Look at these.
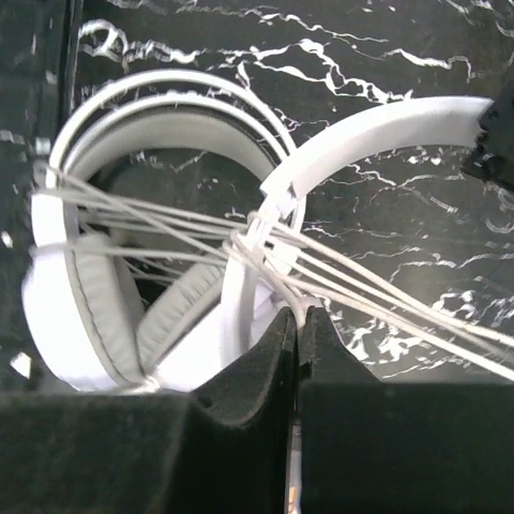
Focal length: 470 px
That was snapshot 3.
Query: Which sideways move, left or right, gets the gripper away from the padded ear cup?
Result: Right
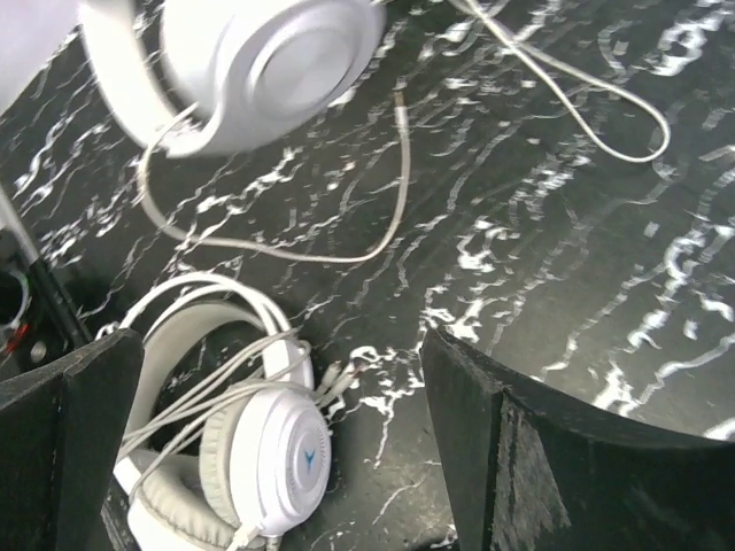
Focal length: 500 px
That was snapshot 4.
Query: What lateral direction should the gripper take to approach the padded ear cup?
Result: Left
